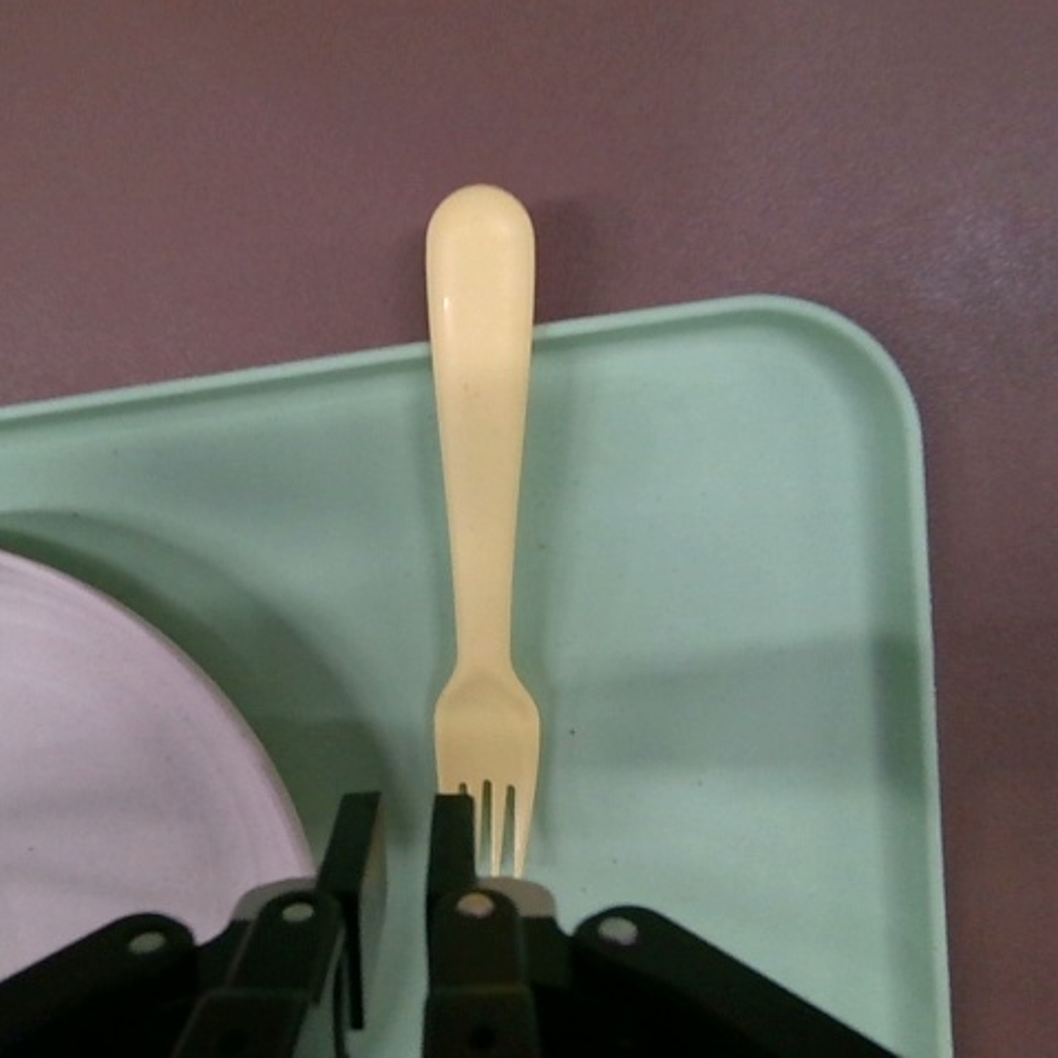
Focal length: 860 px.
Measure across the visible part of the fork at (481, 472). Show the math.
Real size ≈ 14.6 cm
Opposite edges: (479, 186), (485, 831)
Size in pixels = √((485 − 479)² + (831 − 186)²) = 645 px
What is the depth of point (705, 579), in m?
0.195
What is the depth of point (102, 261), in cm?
20.4
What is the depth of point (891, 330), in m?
0.182
